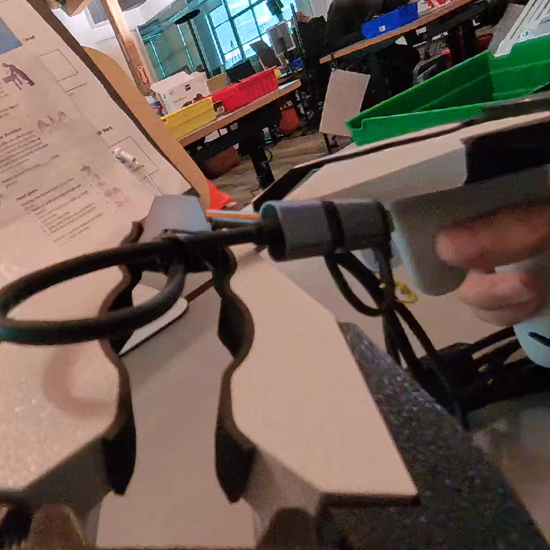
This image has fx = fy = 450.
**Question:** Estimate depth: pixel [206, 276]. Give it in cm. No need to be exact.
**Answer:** 54

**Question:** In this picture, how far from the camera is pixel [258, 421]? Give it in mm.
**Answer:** 75

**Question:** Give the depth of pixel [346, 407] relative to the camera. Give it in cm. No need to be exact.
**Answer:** 8

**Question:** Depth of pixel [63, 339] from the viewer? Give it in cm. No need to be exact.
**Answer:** 8

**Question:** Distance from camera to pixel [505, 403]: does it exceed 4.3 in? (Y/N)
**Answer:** Y.

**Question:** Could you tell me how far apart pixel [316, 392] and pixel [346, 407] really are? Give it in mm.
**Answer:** 5

